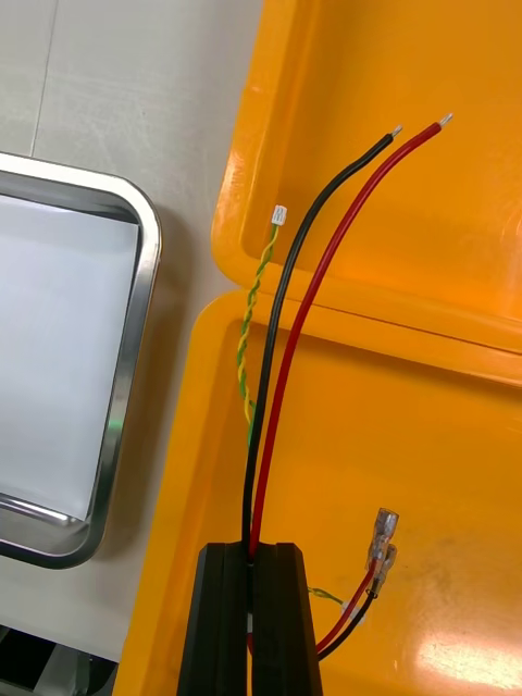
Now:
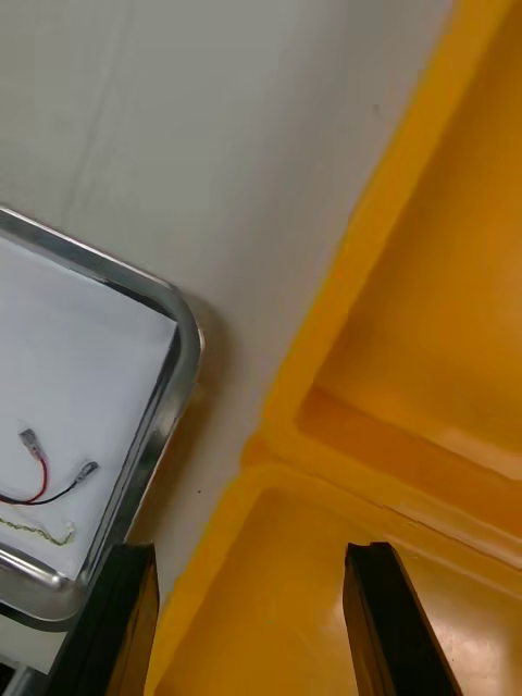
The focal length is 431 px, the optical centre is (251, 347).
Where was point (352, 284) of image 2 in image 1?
[264, 106]
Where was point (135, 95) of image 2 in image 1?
[74, 45]
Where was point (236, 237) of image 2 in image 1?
[178, 143]
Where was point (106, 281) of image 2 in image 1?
[75, 206]
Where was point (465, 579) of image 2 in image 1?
[468, 430]
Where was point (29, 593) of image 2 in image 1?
[40, 535]
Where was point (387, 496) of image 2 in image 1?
[344, 299]
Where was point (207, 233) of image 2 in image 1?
[153, 146]
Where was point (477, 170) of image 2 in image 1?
[369, 37]
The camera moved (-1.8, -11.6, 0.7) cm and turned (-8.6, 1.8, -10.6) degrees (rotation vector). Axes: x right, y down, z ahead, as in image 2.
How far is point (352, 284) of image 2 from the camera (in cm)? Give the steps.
Match in image 1: (264, 106)
Lens distortion: small
Without the rotation = (264, 106) rotated by (8.6, -1.8, 10.6) degrees = (306, 20)
Disparity in y = 20 - 284 = -264 px
Pixels from centre = 20 - 347 = -327 px
Depth = (focal length * move down - pixels from centre * move ahead) / disparity = (431 * (-11.6) - (-327) * 0.7) / (-264) = (-4999.6 - (-228.9)) / (-264) = -4770.7 / (-264) = 18.1 cm
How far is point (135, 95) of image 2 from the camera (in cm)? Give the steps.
Match in image 1: (74, 45)
Lens distortion: small
Without the rotation = (74, 45) rotated by (8.6, -1.8, 10.6) degrees = (107, -103)
Disparity in y = -103 - 95 = -198 px
Pixels from centre = -103 - 347 = -450 px
Depth = (focal length * move down - pixels from centre * move ahead) / disparity = (431 * (-11.6) - (-450) * 0.7) / (-198) = (-4999.6 - (-315)) / (-198) = -4684.6 / (-198) = 23.7 cm
